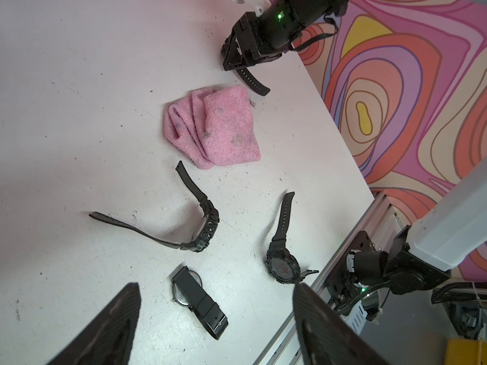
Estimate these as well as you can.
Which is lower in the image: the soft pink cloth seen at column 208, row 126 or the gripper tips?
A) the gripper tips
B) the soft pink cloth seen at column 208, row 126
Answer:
A
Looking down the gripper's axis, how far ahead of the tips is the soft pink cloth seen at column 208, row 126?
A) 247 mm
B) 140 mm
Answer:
A
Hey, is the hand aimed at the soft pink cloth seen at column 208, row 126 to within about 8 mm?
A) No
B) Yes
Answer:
A
